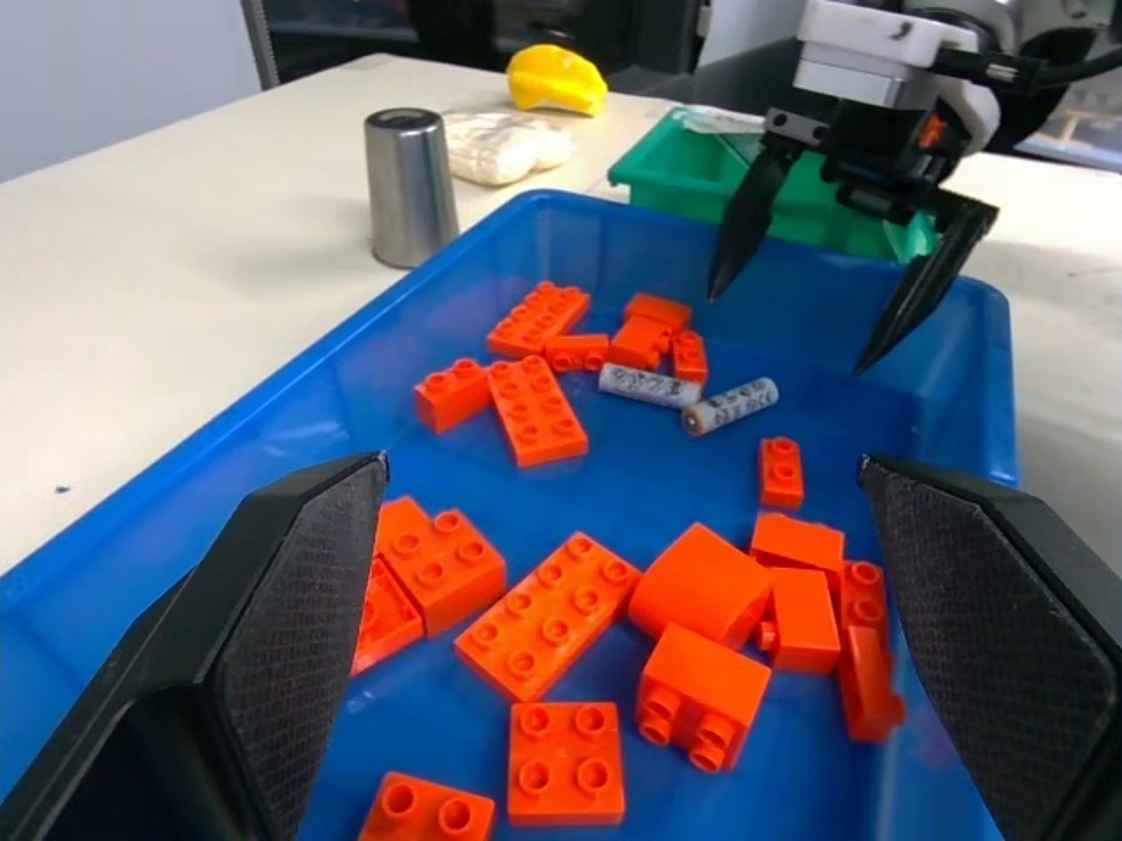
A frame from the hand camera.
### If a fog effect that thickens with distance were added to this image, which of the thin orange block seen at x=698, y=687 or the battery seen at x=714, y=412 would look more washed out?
The battery

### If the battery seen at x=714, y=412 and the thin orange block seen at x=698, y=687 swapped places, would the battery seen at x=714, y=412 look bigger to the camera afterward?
Yes

